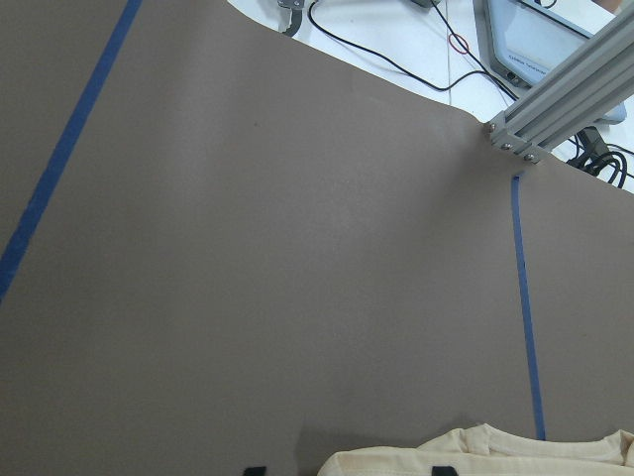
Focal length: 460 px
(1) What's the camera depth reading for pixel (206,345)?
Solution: Approximately 292 mm.
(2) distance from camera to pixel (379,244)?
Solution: 382 mm or so.
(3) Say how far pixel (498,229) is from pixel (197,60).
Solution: approx 316 mm
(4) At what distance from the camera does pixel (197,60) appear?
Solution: About 381 mm from the camera.
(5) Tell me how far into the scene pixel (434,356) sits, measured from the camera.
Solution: It's 359 mm away.
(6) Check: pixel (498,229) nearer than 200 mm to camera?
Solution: nope
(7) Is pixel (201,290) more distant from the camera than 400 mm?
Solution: nope
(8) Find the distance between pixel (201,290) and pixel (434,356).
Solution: Straight line: 185 mm.
